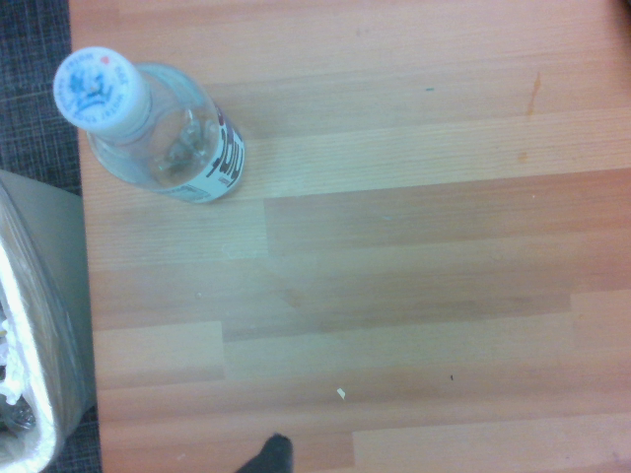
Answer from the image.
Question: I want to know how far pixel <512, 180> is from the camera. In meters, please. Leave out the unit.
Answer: 0.438

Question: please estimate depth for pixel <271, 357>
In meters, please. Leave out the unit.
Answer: 0.437

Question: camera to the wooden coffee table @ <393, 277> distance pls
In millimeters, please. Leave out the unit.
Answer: 437

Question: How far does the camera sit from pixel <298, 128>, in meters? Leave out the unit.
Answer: 0.443

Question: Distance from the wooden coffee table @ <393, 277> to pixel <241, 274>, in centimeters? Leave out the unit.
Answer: 11.2

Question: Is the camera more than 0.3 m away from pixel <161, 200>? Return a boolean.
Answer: true

